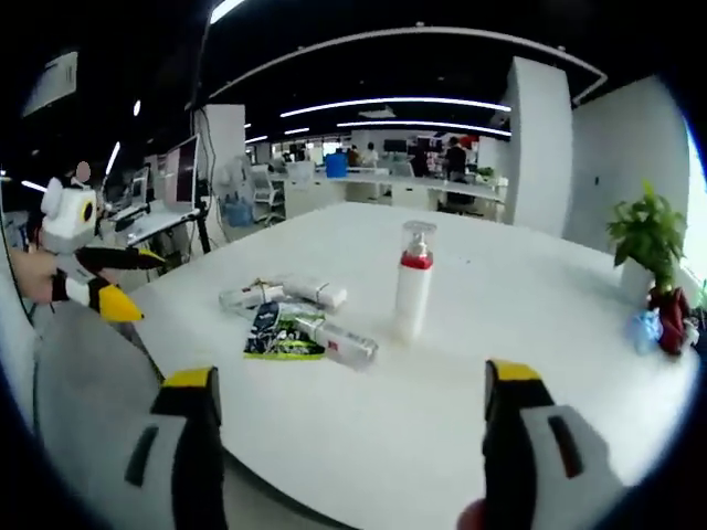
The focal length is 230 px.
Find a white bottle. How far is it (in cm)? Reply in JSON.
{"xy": [415, 260], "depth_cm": 26.1}
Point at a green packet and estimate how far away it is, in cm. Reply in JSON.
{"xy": [276, 339], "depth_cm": 30.8}
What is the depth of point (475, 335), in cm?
30.9
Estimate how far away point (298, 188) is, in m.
2.93
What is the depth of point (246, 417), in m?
0.19
